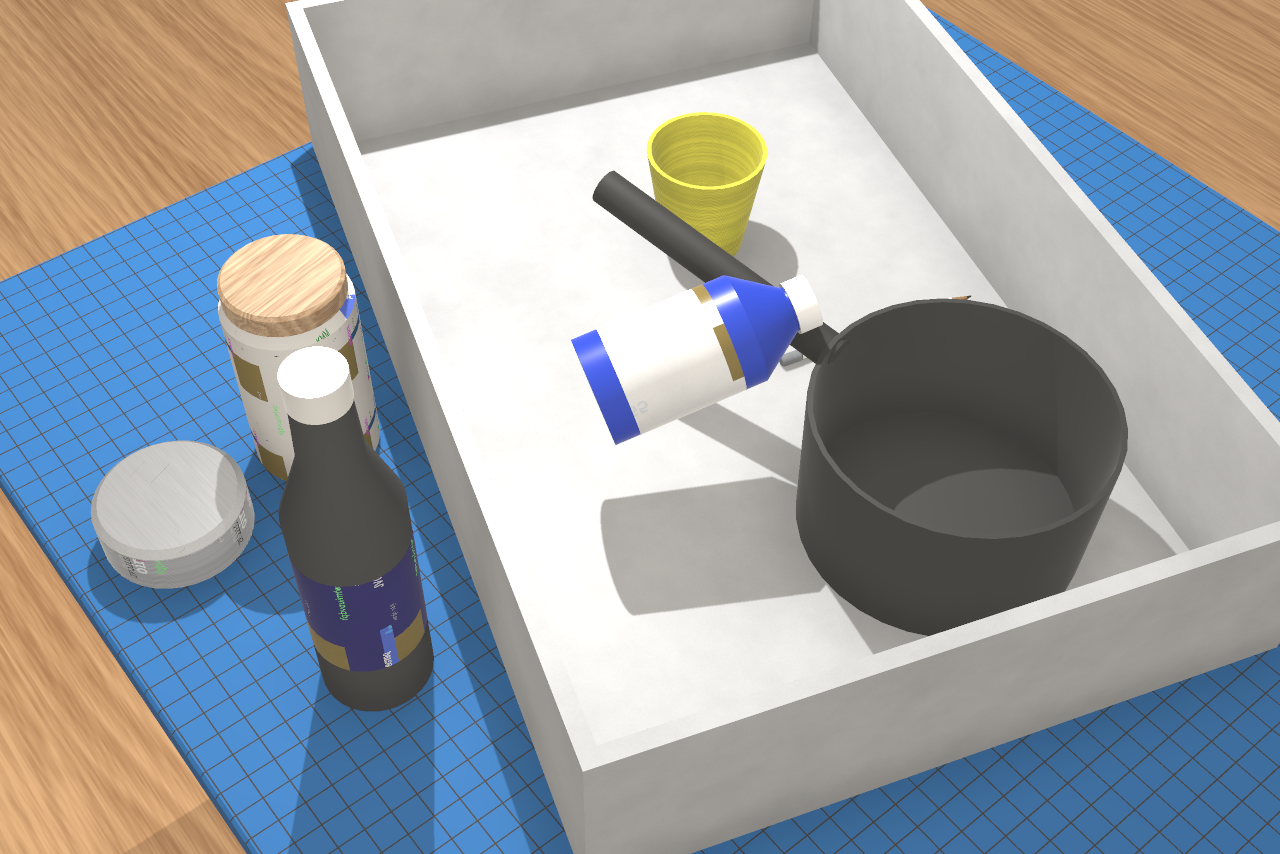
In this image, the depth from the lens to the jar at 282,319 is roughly 0.793 metres.
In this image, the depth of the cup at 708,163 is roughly 1.027 metres.
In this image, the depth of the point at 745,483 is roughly 0.900 metres.
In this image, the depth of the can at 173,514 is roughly 0.840 metres.
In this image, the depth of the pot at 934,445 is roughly 0.915 metres.
